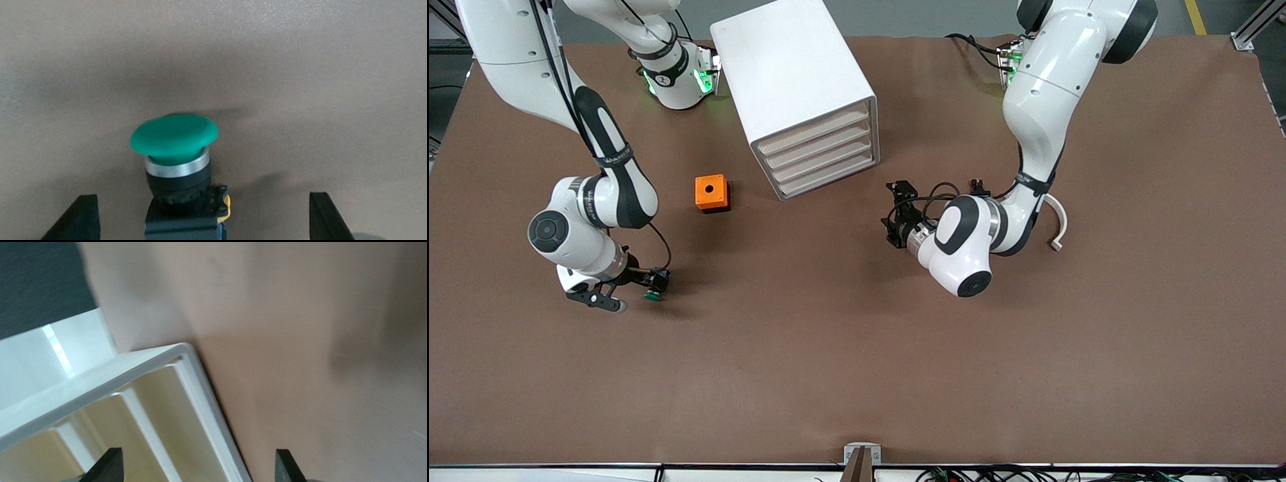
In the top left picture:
The straight-line distance between the gripper tips and the button near (175, 136) is 1.3 inches.
